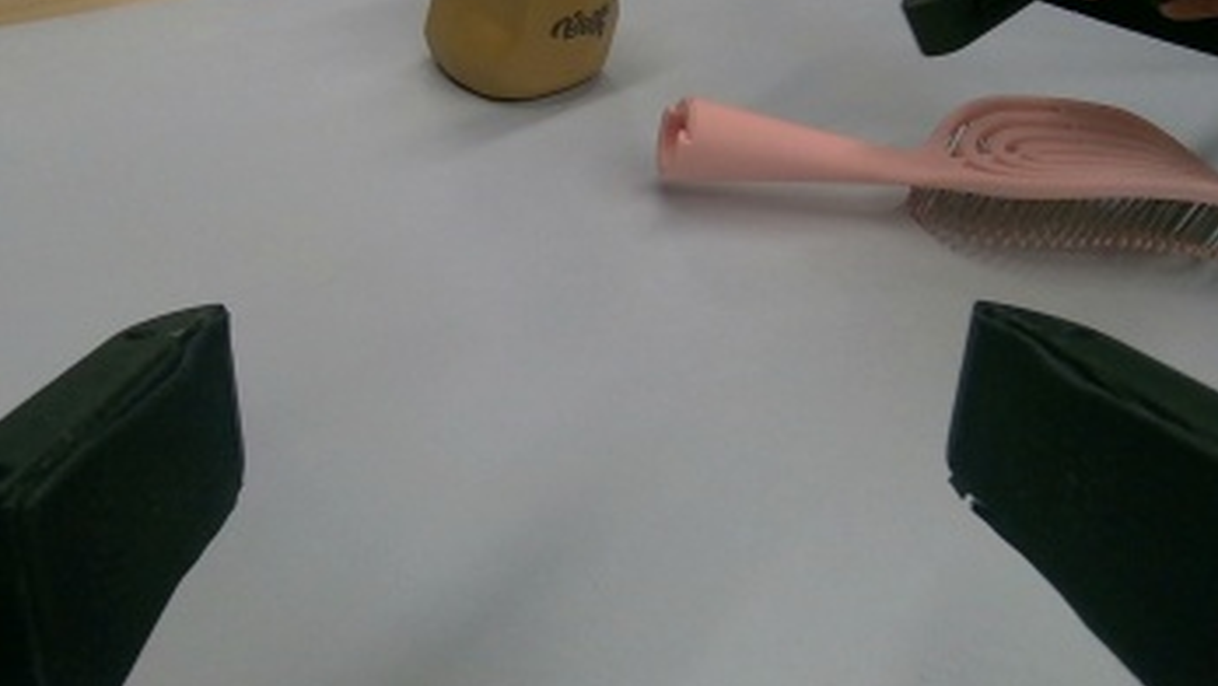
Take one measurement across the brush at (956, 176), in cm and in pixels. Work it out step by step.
Physical size ≈ 5.0 cm
Edge pixels: (954, 235), (960, 110)
Size in the image = √((960 - 954)² + (235 - 110)²) = 125 px
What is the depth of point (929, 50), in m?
0.259
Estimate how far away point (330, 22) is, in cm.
36.8
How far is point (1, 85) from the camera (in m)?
0.293
